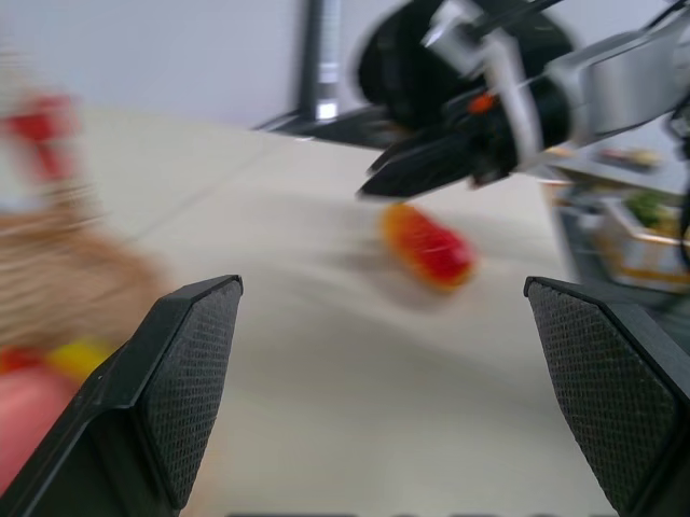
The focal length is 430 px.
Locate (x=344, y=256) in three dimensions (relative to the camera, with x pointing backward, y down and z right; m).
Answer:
(-0.365, -0.002, -0.001)

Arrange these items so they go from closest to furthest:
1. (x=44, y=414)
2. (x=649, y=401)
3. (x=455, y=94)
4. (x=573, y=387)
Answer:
1. (x=649, y=401)
2. (x=573, y=387)
3. (x=44, y=414)
4. (x=455, y=94)

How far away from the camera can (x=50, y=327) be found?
20.5 cm

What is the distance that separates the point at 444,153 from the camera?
249 mm

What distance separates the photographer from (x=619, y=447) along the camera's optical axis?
0.068m

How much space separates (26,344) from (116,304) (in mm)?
62

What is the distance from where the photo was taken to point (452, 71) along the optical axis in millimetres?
248

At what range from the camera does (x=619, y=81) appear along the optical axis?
22.7cm

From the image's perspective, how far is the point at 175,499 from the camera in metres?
0.066

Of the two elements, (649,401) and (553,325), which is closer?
(649,401)

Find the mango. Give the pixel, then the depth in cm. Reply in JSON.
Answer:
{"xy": [428, 247], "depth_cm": 33.1}

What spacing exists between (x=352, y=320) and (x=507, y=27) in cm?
20.2

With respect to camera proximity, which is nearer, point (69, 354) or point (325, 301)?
point (69, 354)

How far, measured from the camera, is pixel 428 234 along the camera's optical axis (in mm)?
336

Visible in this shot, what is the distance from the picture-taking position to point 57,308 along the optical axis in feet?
0.657

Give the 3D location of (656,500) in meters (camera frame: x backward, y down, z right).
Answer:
(-0.060, 0.035, 0.044)

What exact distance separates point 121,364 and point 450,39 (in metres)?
0.244

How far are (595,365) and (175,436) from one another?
71mm
